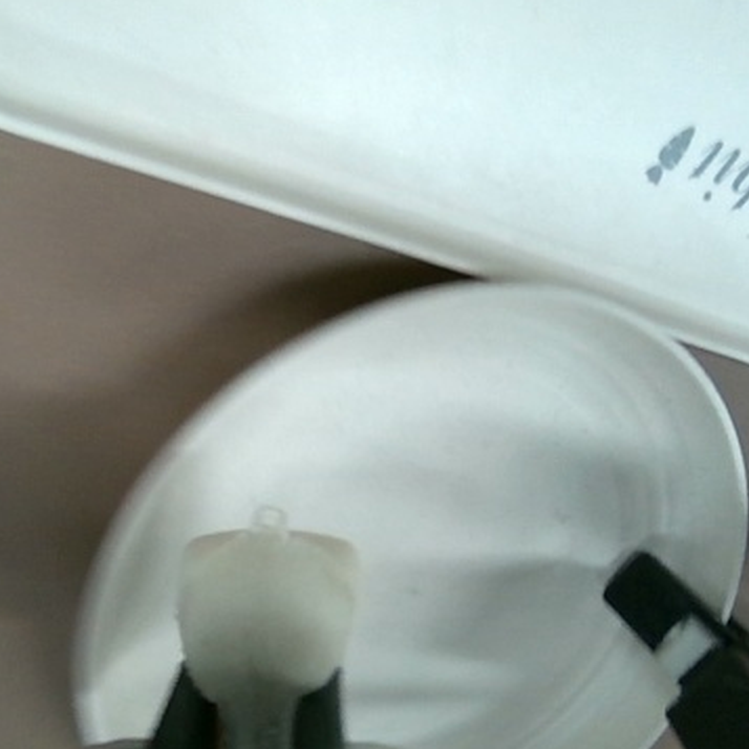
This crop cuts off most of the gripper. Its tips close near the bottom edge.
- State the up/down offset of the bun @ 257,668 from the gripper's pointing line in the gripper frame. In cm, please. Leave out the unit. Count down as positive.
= -2.7
